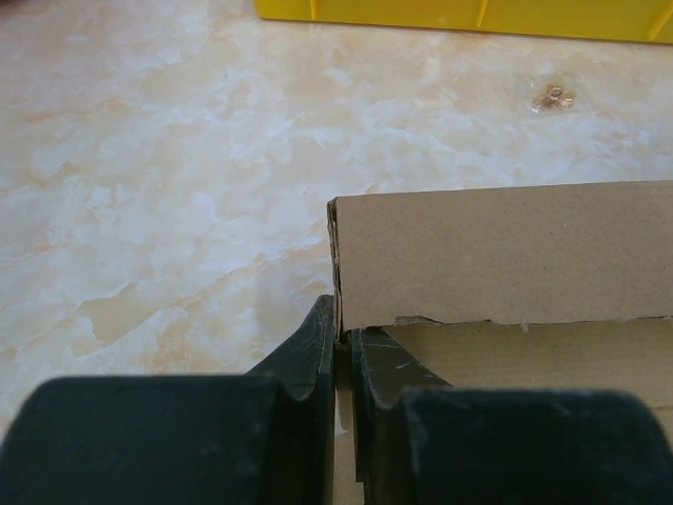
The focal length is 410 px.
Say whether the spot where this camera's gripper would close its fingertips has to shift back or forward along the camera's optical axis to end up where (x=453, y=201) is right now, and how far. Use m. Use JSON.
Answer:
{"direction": "back", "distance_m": 0.019}

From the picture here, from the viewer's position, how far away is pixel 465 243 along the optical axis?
0.121 metres

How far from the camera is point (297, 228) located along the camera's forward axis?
9.34 inches

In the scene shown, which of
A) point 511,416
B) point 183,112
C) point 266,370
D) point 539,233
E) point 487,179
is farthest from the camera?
point 183,112

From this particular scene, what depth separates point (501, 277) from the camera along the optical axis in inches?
4.51

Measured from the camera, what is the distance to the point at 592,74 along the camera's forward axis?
0.963 ft

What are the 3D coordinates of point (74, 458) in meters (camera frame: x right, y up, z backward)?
(-0.020, -0.015, -0.030)

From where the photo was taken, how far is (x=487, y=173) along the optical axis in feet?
0.834

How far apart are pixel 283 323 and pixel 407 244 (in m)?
0.109

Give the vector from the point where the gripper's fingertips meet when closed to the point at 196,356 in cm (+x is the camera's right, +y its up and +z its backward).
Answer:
(-7.4, -3.2, -5.5)

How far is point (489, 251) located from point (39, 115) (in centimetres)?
31.7

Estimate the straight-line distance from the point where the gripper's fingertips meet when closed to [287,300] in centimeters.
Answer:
7.4

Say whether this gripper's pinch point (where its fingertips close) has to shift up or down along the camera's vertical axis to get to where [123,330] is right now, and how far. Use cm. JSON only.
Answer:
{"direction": "down", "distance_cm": 2.1}

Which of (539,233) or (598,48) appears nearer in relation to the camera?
(539,233)

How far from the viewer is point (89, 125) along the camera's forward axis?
27.8cm

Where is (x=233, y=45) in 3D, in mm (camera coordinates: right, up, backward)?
(-83, 160, -314)

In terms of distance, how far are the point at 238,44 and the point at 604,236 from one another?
29.4cm

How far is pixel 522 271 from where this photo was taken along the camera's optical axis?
11.5cm

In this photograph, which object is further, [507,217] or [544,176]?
[544,176]

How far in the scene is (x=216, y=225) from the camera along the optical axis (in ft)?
0.785

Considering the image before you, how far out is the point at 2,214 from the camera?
0.805 ft

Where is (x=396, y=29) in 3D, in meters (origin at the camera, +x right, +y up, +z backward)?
(0.043, 0.175, -0.319)

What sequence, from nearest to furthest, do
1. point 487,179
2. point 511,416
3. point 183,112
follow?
point 511,416
point 487,179
point 183,112

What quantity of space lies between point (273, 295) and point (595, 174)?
20.9 centimetres

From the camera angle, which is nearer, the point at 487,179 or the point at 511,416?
the point at 511,416

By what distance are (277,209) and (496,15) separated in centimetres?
21.8

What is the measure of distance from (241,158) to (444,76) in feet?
0.515
